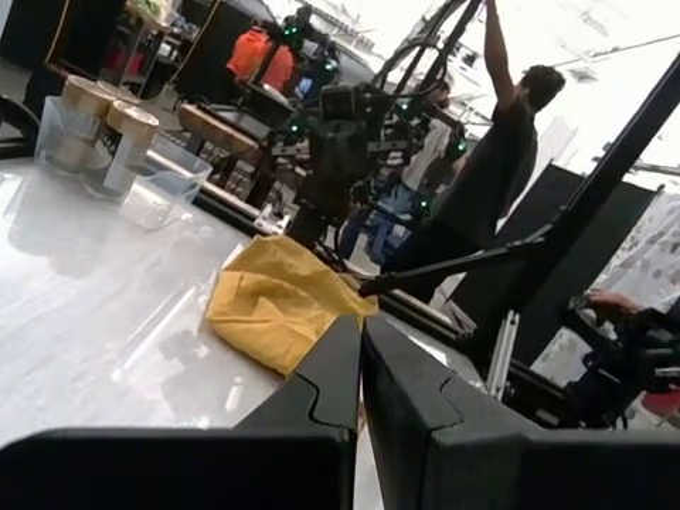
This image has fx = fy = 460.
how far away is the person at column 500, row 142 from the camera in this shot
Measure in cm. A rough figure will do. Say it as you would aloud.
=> one hundred seventy-six centimetres
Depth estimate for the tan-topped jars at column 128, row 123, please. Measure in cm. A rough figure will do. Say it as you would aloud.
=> fifty-three centimetres
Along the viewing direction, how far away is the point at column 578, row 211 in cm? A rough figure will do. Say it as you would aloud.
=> seventy-four centimetres
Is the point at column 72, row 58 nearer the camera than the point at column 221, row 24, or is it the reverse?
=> the point at column 72, row 58
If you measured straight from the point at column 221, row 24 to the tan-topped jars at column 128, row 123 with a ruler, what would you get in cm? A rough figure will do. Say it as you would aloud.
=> five hundred three centimetres
